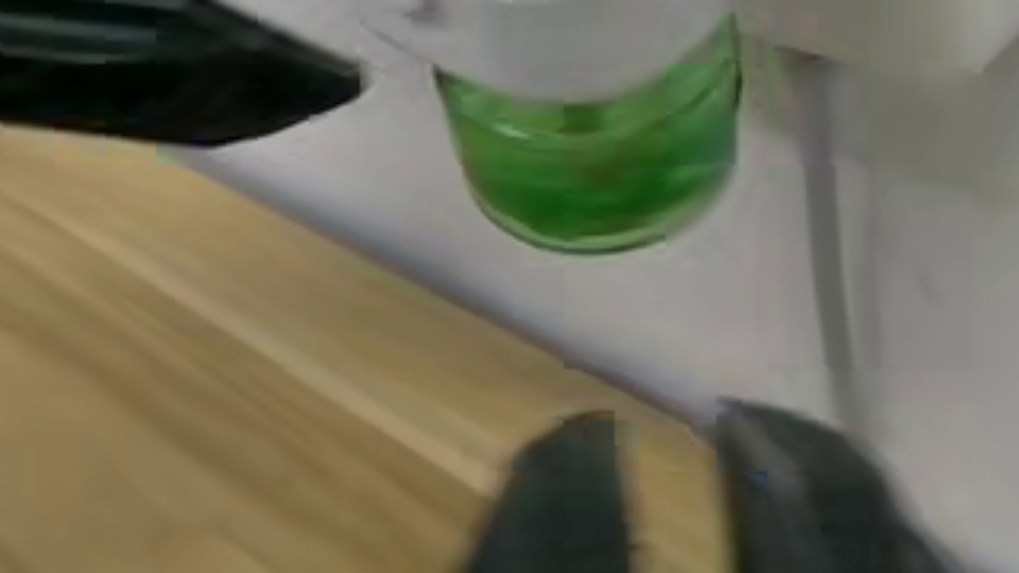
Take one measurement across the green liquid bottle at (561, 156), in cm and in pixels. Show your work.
Real span ≈ 3.9 cm
Edges: (465, 176), (737, 121)
Span in pixels = √((737 - 465)² + (176 - 121)²) = 278 px
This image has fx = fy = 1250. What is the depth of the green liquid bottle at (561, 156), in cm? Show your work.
Distance = focal length · real span / span in pixels = 1250 · 3.9 / 278 = 17.5 cm
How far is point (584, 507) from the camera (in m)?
0.081
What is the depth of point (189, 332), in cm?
49.2
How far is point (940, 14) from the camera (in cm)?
19.0
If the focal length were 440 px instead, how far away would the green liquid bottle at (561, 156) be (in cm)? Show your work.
Distance = focal length · real span / span in pixels = 440 · 3.9 / 278 = 6.2 cm
